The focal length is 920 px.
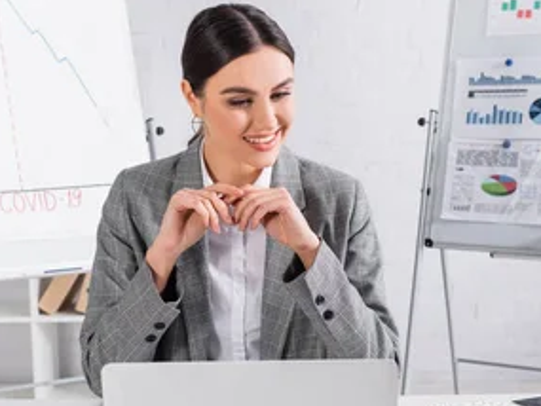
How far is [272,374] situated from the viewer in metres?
0.80

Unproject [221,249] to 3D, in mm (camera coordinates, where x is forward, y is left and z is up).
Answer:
(1384, 74, -70)

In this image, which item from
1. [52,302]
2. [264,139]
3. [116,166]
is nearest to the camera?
[264,139]

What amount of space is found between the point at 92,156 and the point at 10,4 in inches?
14.8

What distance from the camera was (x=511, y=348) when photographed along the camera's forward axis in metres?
3.32

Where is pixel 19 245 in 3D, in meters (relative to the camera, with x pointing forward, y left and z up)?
(1.97, 0.54, -0.09)

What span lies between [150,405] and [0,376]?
274 centimetres

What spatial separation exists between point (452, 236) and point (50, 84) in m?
1.03

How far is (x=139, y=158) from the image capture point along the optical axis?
2136mm

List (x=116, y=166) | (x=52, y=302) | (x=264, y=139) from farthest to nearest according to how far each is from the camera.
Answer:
(x=52, y=302)
(x=116, y=166)
(x=264, y=139)

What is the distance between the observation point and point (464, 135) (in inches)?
89.9

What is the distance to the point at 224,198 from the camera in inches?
48.0

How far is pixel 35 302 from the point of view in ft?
10.1

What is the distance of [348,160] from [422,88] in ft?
1.17

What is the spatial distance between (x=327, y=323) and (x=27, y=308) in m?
2.18

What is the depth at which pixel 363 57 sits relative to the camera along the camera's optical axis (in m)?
3.21

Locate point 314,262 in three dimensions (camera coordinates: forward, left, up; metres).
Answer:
(1.21, -0.06, -0.08)

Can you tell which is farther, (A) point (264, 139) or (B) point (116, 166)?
(B) point (116, 166)

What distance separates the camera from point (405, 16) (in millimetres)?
3194

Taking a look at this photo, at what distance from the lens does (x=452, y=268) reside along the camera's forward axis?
3304mm

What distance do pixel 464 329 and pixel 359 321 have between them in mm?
2173

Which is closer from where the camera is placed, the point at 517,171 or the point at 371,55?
the point at 517,171
